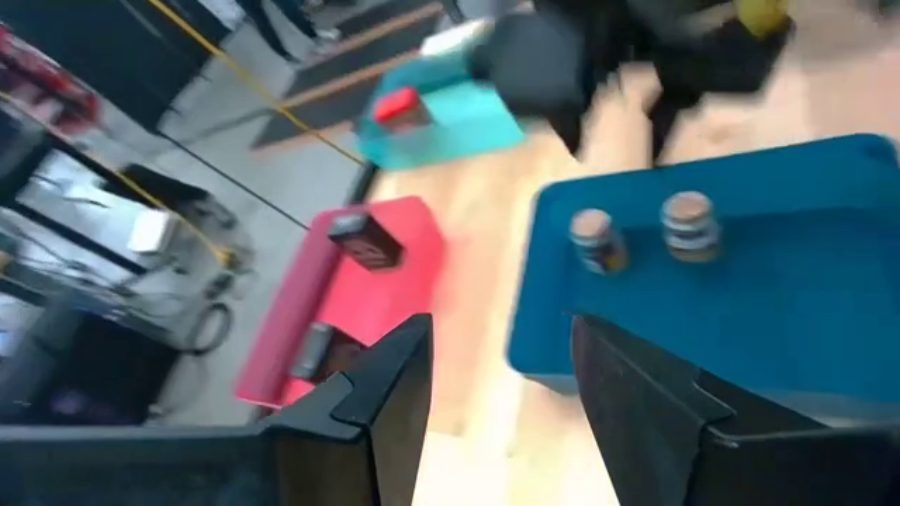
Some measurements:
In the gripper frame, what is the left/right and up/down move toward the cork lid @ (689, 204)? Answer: Right: 17.3 cm / down: 2.6 cm.
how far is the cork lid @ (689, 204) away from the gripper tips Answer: 30.6 cm.
